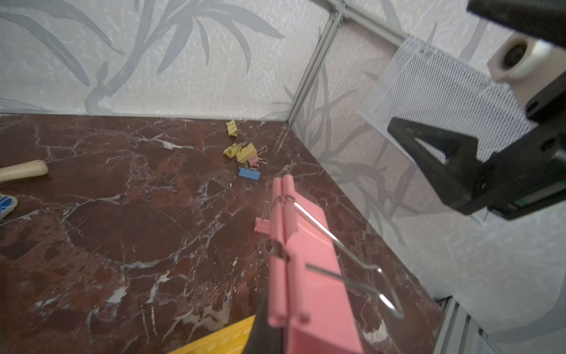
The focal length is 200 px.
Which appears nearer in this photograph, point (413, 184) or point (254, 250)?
point (254, 250)

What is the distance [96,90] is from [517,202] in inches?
26.14

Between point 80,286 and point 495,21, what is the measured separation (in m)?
0.440

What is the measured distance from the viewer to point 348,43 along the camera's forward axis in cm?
62.6

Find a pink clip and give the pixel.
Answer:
(306, 276)

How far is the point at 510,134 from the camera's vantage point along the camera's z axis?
0.390m

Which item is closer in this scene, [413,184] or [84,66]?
[84,66]

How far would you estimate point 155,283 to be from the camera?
0.280 metres

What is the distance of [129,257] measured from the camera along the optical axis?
0.940ft

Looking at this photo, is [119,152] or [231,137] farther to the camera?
[231,137]

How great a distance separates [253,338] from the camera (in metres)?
0.061

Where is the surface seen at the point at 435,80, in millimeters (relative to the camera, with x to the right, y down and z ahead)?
(353, -205, 455)

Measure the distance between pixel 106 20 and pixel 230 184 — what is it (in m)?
0.369

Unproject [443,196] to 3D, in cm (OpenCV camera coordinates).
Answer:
(13.3, 1.6, 16.3)

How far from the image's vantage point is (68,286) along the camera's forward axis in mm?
243

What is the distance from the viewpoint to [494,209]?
146 mm

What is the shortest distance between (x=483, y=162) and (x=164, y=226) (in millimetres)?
415

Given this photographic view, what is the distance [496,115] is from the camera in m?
0.399
